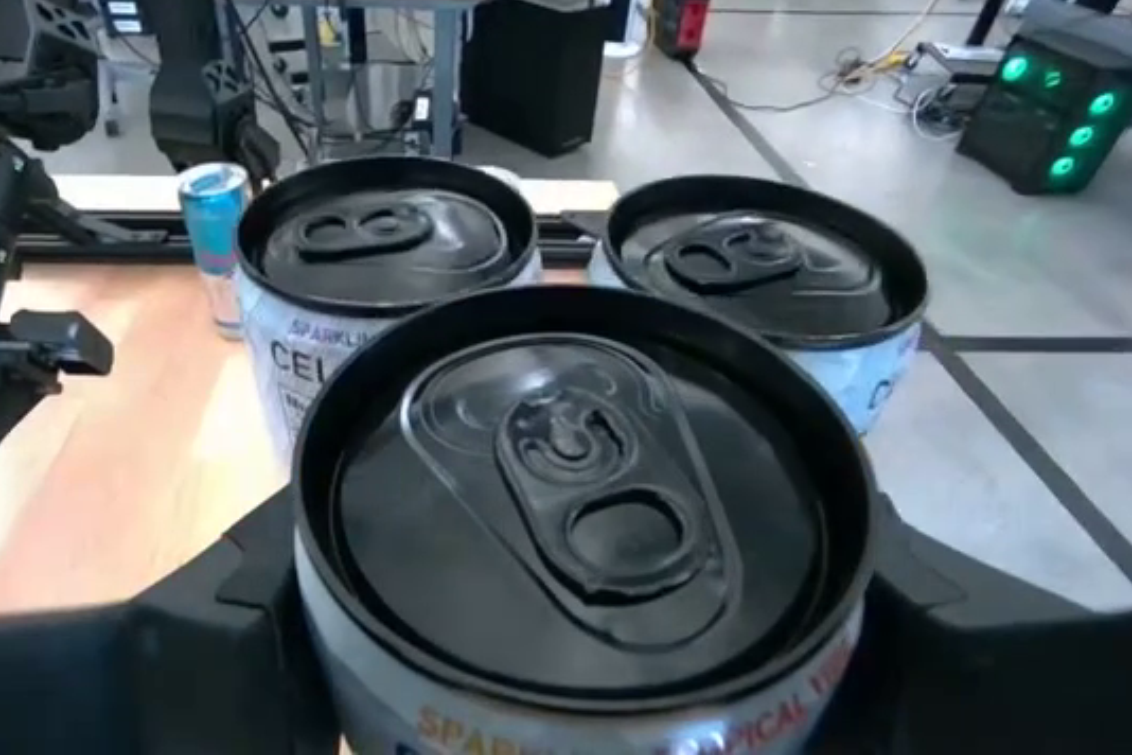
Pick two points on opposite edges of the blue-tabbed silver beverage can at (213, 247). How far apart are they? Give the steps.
Actual span ≈ 11.9 cm
Opposite edges: (213, 164), (213, 317)
Apparent span = 317 - 164 = 153 px
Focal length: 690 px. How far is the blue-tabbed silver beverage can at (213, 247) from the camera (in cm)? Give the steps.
Depth = focal length · actual span / apparent span = 690 · 11.9 / 153 = 53.7 cm
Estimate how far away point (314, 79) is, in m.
2.927
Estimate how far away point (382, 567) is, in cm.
7.2
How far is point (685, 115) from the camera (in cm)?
335.2
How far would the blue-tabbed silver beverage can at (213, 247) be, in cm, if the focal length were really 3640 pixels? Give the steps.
Depth = focal length · actual span / apparent span = 3640 · 11.9 / 153 = 283.1 cm
